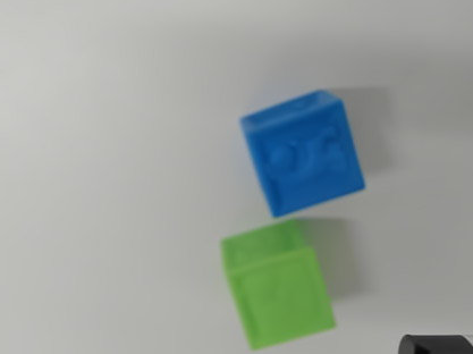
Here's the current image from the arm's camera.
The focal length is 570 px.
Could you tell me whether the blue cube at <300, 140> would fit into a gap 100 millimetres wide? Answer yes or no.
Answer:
Yes.
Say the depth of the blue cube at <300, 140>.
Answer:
321 millimetres.
